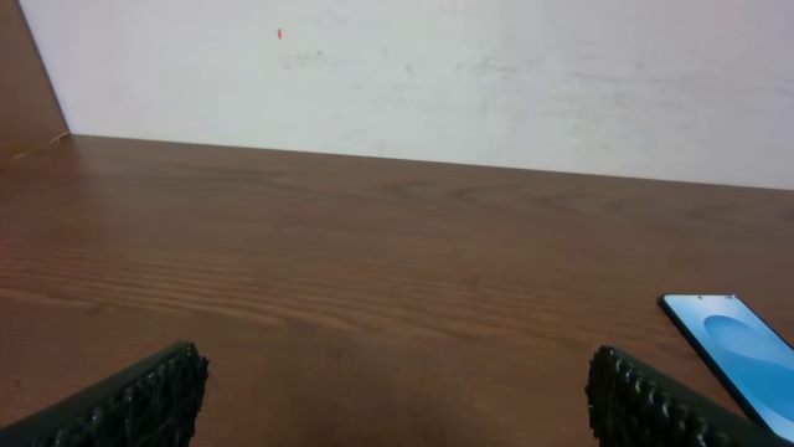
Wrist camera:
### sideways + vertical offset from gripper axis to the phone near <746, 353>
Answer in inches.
Right 10.6 in / down 6.1 in

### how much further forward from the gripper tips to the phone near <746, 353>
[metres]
Approx. 0.165 m

